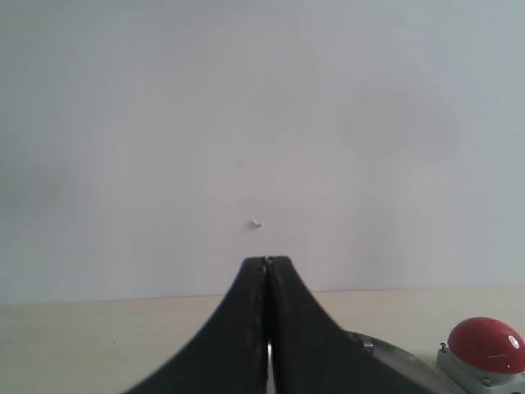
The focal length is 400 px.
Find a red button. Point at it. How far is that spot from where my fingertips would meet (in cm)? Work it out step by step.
Where the fingertips would meet: pixel (266, 286), depth ≈ 12.0 cm
Red button: pixel (484, 342), depth ≈ 47.7 cm
Ahead = object depth - fingertip depth = 47.7 - 12.0 = 35.7 cm
Right of the fingertips ≈ 26.0 cm
Down from the fingertips ≈ 16.0 cm
Distance = √(ahead² + right² + down²) = √(35.7² + 26.0² + 16.0²) = 47.0 cm
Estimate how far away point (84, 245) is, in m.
0.62
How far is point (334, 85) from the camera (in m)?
0.64
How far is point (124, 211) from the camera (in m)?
0.62
